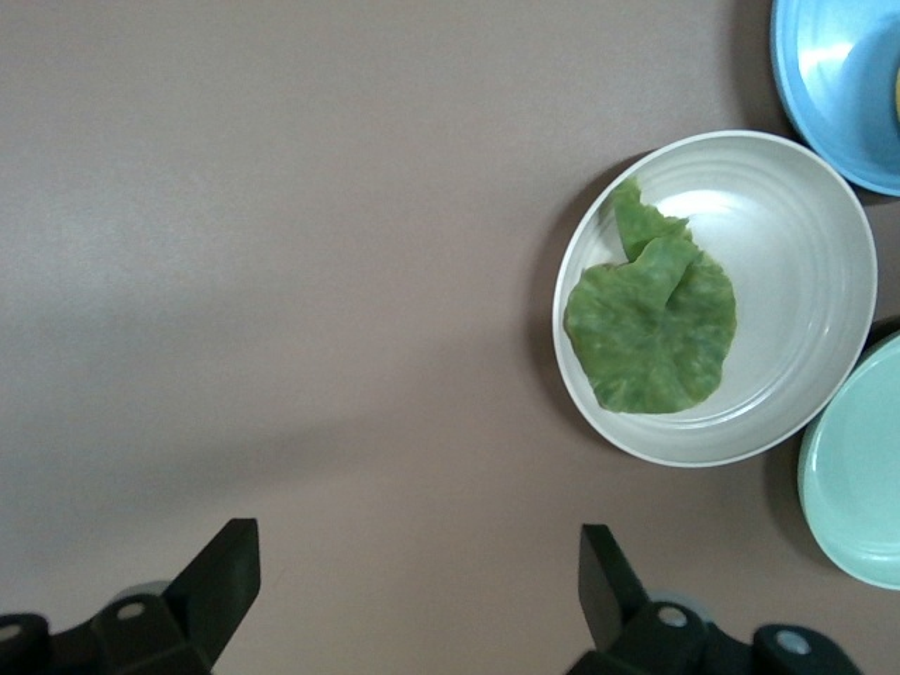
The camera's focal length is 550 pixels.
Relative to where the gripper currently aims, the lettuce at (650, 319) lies 12.5 centimeters to the right and 6.2 centimeters up.
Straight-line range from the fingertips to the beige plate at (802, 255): 30.2 centimeters.
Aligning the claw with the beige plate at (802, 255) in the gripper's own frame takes 22.3 centimeters to the right and 10.1 centimeters up.
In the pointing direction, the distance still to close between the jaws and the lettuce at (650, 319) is 16.3 centimeters.
